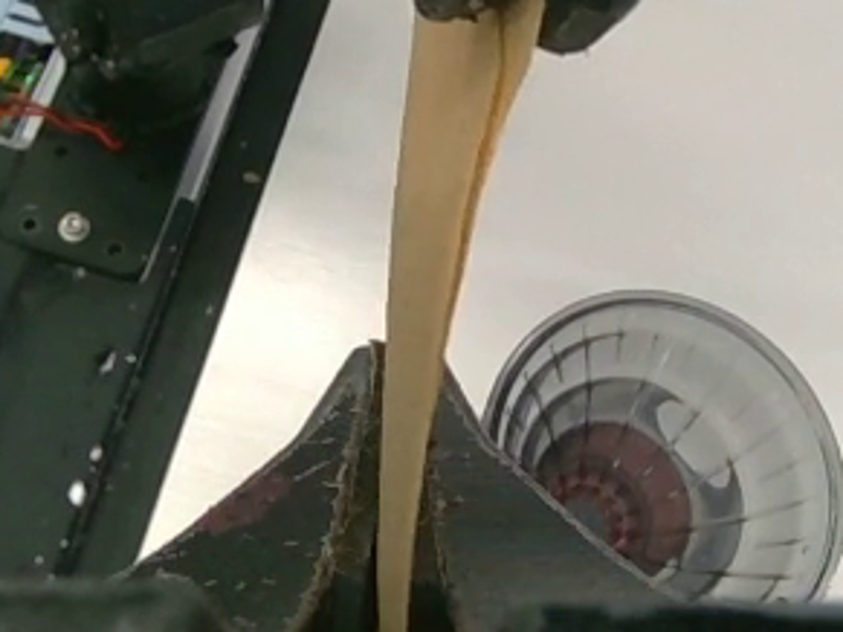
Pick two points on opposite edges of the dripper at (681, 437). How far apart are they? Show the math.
True span ≈ 10.3 cm
Opposite edges: (549, 319), (831, 572)
Span in the image = √((831 − 549)² + (572 − 319)²) = 379 px
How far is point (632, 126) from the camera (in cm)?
61.5
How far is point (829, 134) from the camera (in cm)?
63.8
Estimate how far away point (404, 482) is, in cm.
9.6
